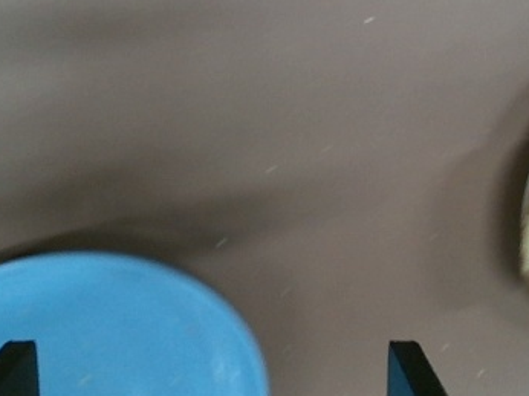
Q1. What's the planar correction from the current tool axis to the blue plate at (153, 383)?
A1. Left: 4.2 cm / down: 8.4 cm

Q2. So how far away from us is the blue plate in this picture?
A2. 31.0 cm

